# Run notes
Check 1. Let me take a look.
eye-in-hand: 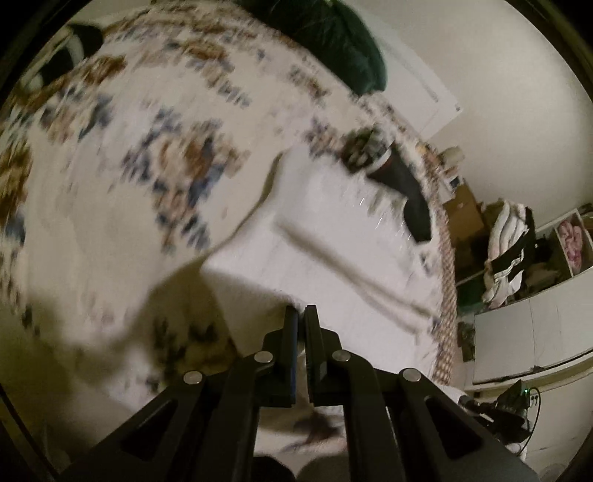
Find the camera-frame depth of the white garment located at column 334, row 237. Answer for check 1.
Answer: Looks like 39.1 centimeters.
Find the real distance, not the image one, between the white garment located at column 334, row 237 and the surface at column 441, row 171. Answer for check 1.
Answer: Approximately 162.5 centimeters.
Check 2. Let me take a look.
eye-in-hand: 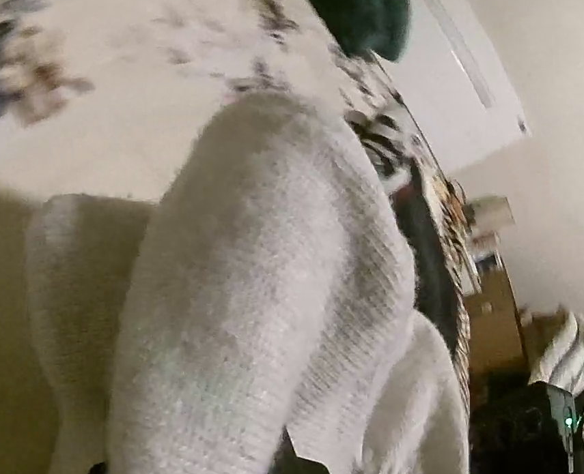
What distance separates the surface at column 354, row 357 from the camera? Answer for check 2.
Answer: I'd estimate 12.6 centimeters.
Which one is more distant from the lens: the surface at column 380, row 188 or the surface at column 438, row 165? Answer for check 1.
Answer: Probably the surface at column 438, row 165.
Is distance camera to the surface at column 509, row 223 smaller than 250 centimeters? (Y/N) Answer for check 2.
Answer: Y
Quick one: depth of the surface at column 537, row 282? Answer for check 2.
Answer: That's 196.7 centimeters.
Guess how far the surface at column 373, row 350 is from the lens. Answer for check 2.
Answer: 12.7 centimeters or so.
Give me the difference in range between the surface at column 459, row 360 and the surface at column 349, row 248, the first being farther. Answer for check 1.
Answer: The surface at column 459, row 360 sits 138.2 centimeters further back.
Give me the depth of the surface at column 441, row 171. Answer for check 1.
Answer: That's 146.0 centimeters.
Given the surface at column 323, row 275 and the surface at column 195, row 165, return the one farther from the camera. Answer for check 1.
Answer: I think the surface at column 323, row 275.
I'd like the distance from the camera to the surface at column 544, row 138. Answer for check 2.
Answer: Around 154.8 centimeters.
